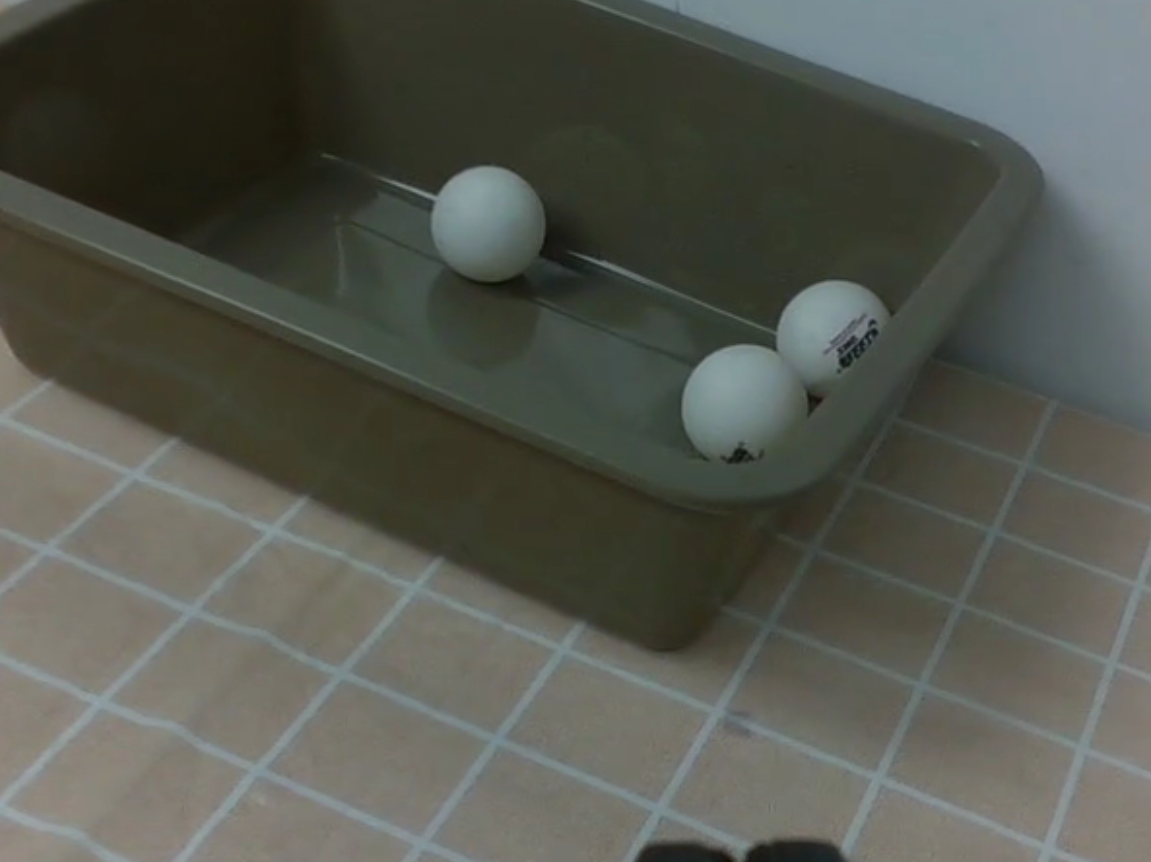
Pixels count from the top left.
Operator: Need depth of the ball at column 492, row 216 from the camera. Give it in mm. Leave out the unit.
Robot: 605
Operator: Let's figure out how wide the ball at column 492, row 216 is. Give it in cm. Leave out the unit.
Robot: 3.9
